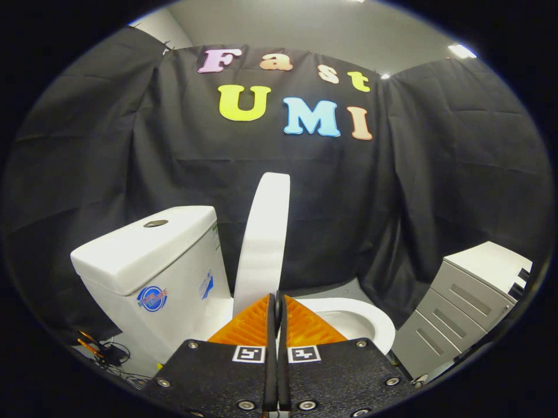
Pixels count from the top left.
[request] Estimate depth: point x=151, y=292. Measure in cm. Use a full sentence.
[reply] The z-distance from the camera to point x=151, y=292 is 15.9 cm.
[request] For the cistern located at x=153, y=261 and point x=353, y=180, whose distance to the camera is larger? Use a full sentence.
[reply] Of the cistern located at x=153, y=261 and point x=353, y=180, the more distant from the viewpoint is point x=353, y=180.
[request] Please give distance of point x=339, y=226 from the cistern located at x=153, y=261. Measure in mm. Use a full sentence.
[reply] Measured in 3D, the distance from point x=339, y=226 to the cistern located at x=153, y=261 is 1114 mm.
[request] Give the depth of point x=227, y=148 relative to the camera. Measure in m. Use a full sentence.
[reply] The distance between the lens and point x=227, y=148 is 0.978 m.
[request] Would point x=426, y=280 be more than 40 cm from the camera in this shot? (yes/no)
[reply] Yes
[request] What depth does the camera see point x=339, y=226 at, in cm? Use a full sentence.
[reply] The z-distance from the camera to point x=339, y=226 is 115.6 cm.
